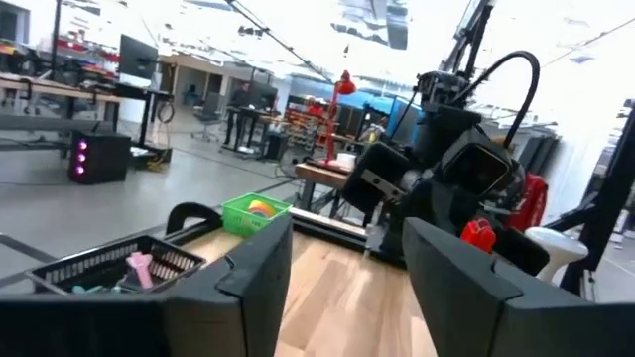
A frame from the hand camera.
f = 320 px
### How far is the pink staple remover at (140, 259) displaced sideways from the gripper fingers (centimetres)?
Roughly 25.3 centimetres to the left.

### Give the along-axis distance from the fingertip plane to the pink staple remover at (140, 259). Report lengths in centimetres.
27.1 centimetres from the fingertips.

